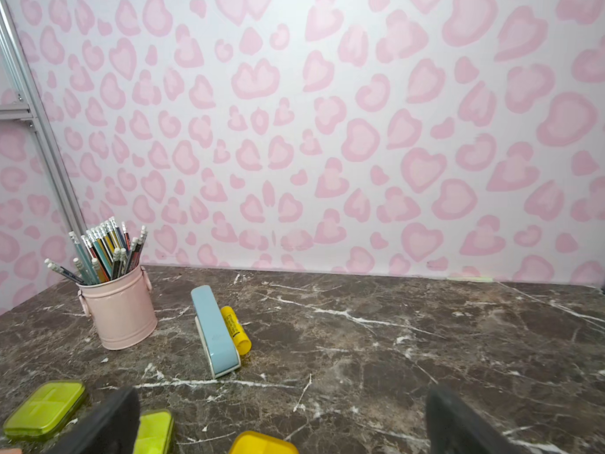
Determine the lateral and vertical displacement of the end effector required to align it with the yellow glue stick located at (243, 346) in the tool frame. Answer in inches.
2 in left, 10 in down
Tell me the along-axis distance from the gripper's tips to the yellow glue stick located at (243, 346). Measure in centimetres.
Roughly 26 cm
